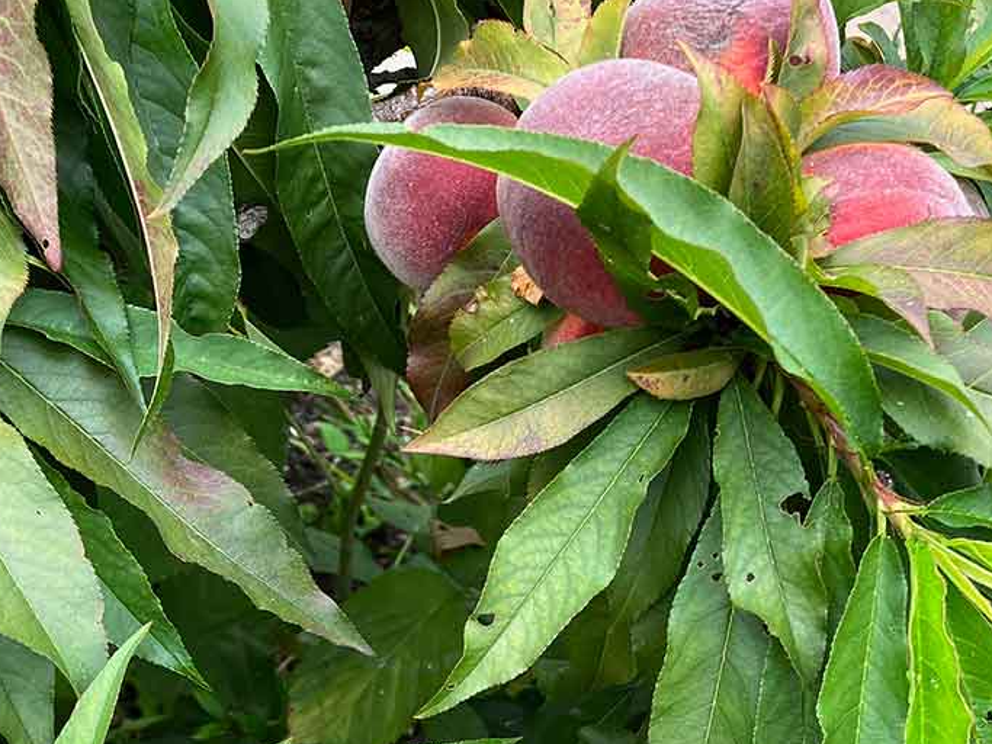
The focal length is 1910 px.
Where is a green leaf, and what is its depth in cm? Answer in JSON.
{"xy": [684, 246], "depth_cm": 46.9}
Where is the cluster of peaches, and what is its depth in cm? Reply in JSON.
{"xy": [652, 127], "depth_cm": 51.8}
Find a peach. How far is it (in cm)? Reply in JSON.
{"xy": [607, 122], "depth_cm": 51.9}
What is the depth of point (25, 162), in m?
0.51
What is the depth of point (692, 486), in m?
0.56
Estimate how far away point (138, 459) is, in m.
0.56
